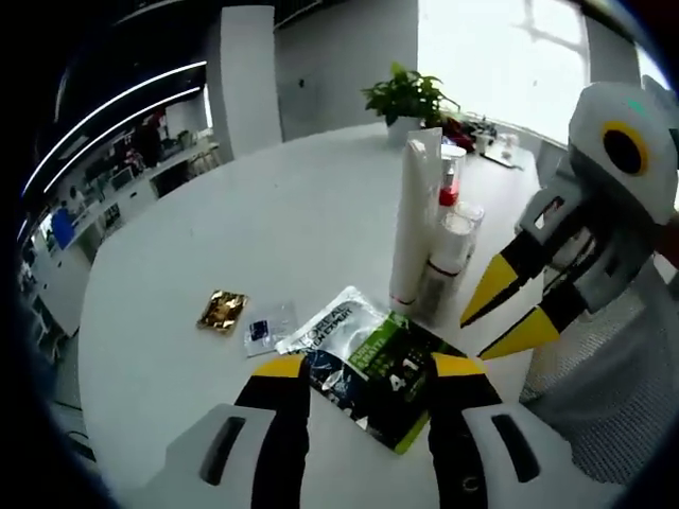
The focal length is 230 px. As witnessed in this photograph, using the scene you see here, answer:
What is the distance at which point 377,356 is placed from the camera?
20.1cm

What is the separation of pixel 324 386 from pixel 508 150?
144.0 cm

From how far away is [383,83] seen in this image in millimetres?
711

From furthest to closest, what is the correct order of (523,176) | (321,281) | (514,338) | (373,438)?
(523,176), (321,281), (373,438), (514,338)

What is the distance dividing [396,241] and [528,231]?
0.101 metres

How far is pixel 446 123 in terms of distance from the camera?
780 mm

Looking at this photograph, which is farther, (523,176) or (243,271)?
(523,176)

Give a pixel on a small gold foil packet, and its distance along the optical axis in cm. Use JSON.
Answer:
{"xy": [223, 310], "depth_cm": 24.6}

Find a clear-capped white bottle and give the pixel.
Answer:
[446, 260]

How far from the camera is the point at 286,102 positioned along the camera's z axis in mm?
2521

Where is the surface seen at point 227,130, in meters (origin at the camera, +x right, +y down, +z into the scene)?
(-1.504, -1.462, 1.870)

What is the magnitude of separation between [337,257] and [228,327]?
0.576ft

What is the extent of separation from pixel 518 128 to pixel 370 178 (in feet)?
6.233

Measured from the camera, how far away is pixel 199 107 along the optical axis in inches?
121.61

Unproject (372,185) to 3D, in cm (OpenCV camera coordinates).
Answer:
(2.6, -17.8, 50.4)

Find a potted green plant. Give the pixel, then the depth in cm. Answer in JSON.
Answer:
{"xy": [408, 101], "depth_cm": 68.3}

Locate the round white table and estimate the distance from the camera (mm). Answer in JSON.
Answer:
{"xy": [297, 223], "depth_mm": 387}

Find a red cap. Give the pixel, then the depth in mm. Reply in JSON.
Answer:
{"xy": [450, 182], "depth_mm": 182}

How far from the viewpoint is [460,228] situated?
0.521ft

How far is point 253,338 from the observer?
0.715 feet

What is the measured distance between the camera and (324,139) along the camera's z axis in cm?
96.7

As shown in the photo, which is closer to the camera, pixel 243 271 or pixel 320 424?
pixel 320 424

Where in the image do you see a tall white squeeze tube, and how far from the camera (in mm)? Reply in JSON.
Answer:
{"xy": [411, 228], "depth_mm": 157}
